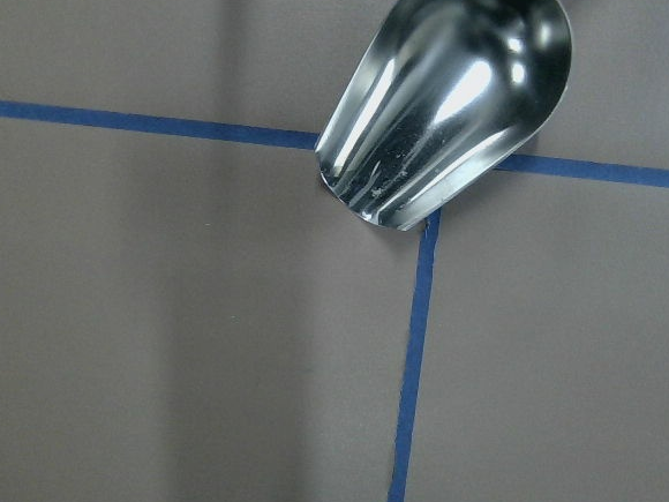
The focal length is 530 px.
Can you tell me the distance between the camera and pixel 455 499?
330 mm

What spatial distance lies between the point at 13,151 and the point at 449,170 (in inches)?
10.35

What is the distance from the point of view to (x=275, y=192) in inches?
12.50

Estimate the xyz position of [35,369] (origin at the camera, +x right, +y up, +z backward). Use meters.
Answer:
(-0.190, -0.075, -0.339)

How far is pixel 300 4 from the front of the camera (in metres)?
0.305

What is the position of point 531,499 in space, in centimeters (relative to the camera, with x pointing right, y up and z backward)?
(11.9, -15.1, -32.7)

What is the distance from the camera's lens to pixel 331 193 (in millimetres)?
315

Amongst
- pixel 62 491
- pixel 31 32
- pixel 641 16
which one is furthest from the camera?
pixel 62 491

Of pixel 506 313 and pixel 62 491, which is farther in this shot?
pixel 62 491

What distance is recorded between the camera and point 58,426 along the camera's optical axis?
342 millimetres

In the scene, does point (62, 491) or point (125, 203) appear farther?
point (62, 491)

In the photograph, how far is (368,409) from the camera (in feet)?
1.075

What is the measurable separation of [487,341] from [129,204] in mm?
230

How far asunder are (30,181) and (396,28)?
0.777ft

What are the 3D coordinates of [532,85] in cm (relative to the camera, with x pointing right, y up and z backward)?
(10.3, 8.6, -27.5)

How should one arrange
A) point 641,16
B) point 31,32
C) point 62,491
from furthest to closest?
point 62,491 > point 31,32 > point 641,16

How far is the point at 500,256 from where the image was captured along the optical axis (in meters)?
0.313

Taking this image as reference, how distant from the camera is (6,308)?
1.104 feet

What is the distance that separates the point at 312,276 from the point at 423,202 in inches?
3.17

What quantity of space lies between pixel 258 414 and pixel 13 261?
0.181m

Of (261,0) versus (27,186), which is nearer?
(261,0)

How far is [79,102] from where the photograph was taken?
0.320 m

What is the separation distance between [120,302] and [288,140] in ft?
0.475
